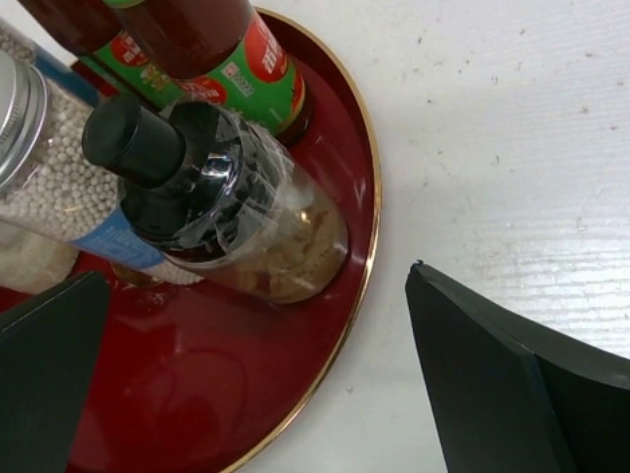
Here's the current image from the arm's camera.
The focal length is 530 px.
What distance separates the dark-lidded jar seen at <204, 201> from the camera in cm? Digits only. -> 17.5
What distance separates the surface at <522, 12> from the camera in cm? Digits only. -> 27.8
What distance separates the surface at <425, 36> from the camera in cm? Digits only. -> 29.5
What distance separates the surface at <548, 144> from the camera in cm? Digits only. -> 25.4
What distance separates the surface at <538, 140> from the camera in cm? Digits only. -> 25.6
